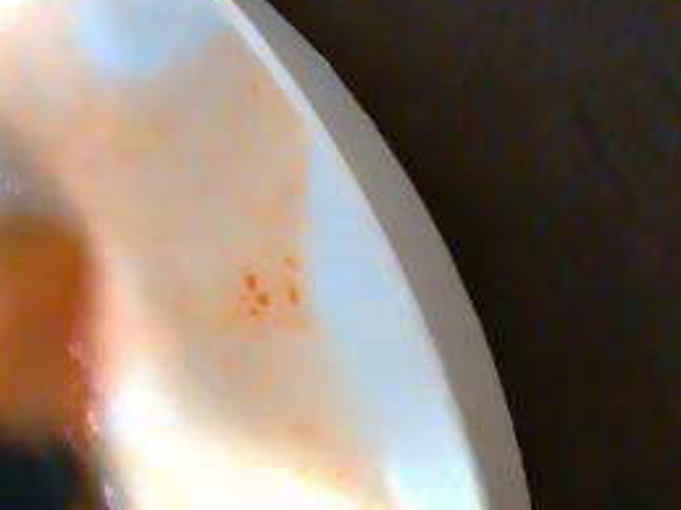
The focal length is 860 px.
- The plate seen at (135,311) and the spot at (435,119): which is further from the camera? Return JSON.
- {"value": "plate seen at (135,311)"}
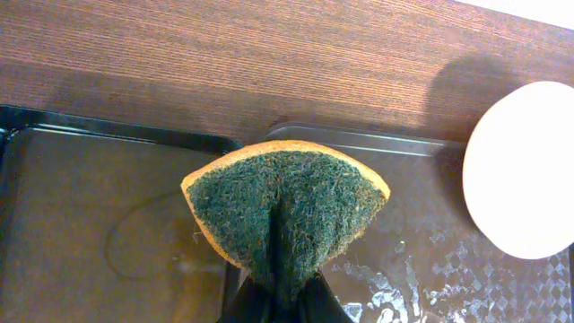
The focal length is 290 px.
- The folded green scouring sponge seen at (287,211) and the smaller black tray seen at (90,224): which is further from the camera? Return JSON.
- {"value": "smaller black tray"}
